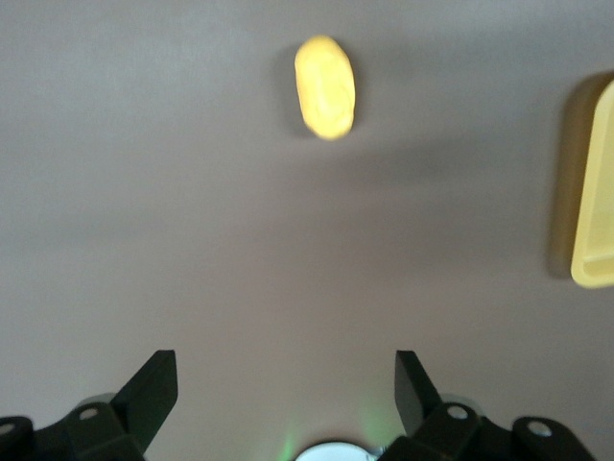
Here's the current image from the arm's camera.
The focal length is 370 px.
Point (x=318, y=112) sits 0.344 m from the camera.
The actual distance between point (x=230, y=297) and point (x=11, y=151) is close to 0.297 m.
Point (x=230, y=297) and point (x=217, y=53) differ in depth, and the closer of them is point (x=217, y=53).
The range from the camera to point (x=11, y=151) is 0.406 m.
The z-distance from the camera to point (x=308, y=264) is 0.473 m.
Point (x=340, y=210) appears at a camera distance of 0.442 m.
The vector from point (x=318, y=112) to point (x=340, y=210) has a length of 0.132 m.
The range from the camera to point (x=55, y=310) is 0.499 m.
